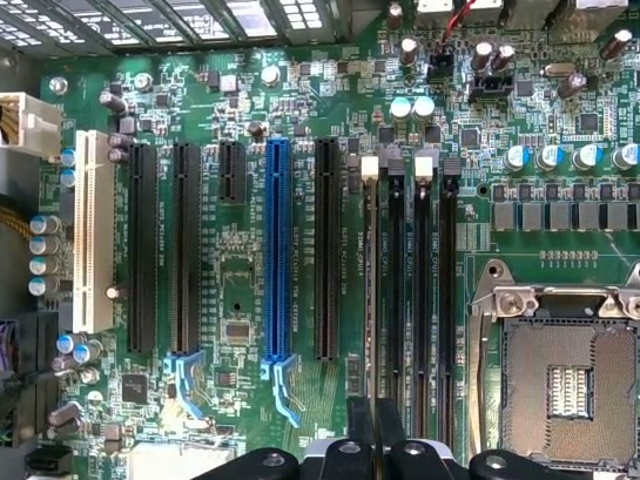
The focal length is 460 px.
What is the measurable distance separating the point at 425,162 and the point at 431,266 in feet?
0.142

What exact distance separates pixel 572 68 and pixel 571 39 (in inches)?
0.44

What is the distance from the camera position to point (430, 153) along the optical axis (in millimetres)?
186

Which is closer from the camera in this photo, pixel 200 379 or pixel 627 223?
pixel 627 223

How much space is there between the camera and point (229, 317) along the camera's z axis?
0.665ft

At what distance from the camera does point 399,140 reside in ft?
0.628

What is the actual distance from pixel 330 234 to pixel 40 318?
132 mm

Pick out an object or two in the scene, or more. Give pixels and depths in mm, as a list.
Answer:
- open CPU socket (571, 386): 178 mm
- white latch (370, 166): 176 mm
- ram (371, 304): 189 mm
- motherboard (236, 339): 202 mm

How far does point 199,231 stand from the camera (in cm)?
20.5

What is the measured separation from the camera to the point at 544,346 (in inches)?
7.06

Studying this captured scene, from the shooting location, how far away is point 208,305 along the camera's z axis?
0.204 metres

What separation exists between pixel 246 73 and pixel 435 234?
107mm

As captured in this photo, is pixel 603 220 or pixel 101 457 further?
pixel 101 457

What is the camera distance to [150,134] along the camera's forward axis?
8.23 inches

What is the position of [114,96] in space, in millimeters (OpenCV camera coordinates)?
(-90, -63, 203)

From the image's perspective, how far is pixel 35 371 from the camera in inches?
7.88

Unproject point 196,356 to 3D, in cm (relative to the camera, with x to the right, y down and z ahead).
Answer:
(-5.3, 5.0, 19.9)

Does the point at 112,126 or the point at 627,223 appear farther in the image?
the point at 112,126
